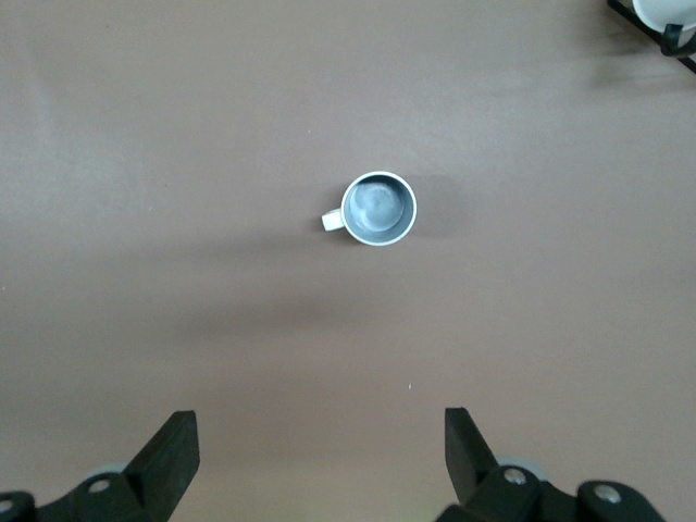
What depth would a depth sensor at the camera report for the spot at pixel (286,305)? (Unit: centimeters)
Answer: 59.1
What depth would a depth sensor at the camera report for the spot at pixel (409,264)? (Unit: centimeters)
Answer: 57.2
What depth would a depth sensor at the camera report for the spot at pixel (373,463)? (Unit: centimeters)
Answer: 63.5
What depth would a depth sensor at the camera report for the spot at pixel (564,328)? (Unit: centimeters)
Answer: 57.9
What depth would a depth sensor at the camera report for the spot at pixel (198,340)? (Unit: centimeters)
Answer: 60.8
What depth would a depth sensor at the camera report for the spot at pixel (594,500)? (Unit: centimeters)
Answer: 9.4
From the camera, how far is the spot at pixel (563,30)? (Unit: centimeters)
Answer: 50.5
